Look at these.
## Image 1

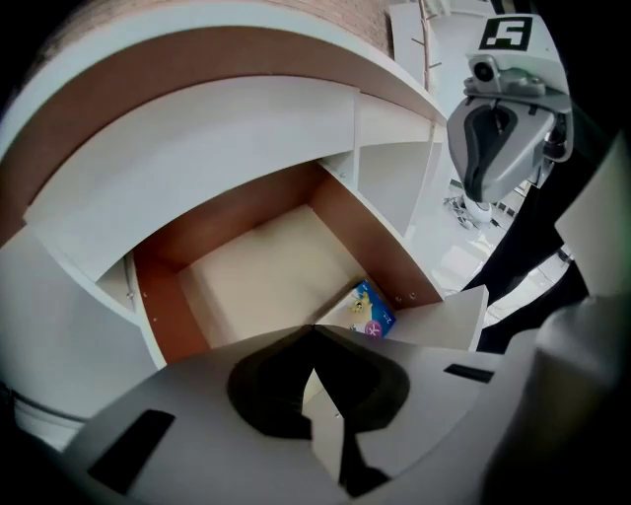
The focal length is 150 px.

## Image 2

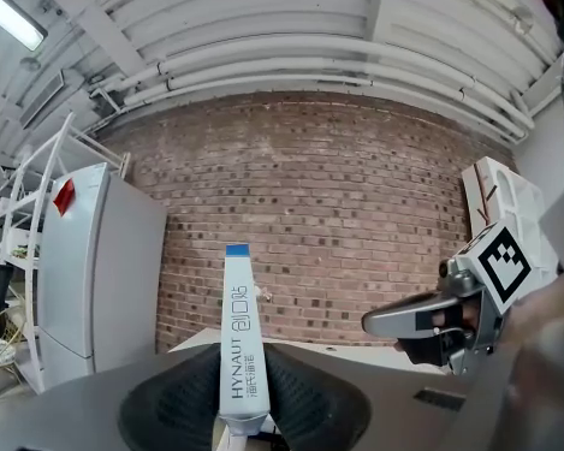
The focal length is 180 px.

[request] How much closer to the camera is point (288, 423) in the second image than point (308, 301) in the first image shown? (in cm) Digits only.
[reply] 16.8
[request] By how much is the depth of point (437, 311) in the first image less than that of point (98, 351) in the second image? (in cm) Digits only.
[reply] 25.4
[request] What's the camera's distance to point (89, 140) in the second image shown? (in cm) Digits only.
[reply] 79.6
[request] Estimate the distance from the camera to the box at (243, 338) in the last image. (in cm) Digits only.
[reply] 9.0
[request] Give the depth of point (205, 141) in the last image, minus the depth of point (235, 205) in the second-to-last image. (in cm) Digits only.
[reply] 107.0
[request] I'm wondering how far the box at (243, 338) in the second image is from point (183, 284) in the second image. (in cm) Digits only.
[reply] 113.3
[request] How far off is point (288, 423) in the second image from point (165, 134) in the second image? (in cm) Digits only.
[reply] 183.0
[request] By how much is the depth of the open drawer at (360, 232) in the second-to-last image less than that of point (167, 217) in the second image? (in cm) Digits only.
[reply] 88.7
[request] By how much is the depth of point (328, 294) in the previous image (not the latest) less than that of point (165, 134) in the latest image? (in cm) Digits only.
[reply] 107.5
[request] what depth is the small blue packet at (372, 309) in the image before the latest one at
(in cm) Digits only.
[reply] 21.6
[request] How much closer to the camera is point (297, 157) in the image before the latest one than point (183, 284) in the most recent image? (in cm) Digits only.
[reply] 87.2
